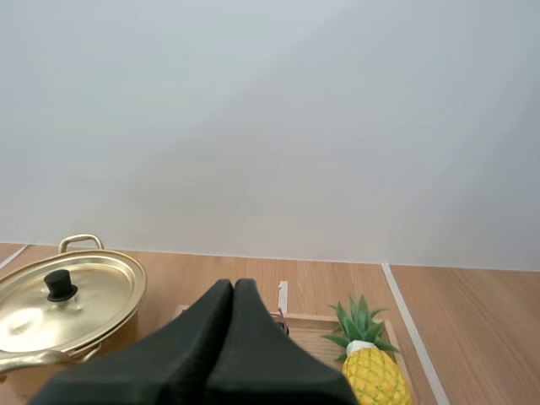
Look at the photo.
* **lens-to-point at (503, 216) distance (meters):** 0.487
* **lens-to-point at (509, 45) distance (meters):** 0.392
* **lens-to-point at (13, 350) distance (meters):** 0.291
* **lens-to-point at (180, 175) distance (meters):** 0.496
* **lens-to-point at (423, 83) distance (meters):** 0.416
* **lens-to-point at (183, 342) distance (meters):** 0.067
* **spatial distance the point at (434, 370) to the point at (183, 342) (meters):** 0.381
